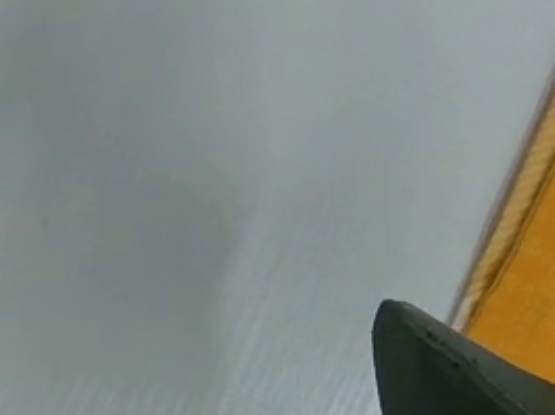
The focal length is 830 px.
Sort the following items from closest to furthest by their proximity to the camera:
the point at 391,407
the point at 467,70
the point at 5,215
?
the point at 391,407 < the point at 5,215 < the point at 467,70

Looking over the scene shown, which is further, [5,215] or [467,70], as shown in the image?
[467,70]

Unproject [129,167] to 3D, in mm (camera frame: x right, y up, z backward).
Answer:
(-35, 9, -192)

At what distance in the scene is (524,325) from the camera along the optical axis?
0.696 feet

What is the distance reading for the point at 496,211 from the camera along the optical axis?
0.212 metres

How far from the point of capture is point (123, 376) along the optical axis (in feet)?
0.630

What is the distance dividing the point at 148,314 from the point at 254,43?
0.228 ft

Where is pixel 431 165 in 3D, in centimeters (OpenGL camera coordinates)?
(3.6, 1.0, -20.8)

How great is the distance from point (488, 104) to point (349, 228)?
0.151 feet

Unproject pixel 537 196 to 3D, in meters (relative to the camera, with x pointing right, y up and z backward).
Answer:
(0.062, 0.002, -0.213)

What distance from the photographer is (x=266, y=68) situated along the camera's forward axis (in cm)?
19.9

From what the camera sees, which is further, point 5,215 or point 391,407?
point 5,215

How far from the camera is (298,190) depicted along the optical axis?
201mm

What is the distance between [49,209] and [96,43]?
0.134ft

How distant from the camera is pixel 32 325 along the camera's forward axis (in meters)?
0.187

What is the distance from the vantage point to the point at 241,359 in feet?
0.651

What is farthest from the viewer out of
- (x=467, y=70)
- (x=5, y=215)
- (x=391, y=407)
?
(x=467, y=70)

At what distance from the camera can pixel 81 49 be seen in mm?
190

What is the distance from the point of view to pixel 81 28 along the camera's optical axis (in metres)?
0.190

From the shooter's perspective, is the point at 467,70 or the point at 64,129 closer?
the point at 64,129

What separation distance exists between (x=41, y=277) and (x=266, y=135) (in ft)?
0.207

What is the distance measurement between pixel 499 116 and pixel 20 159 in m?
0.116
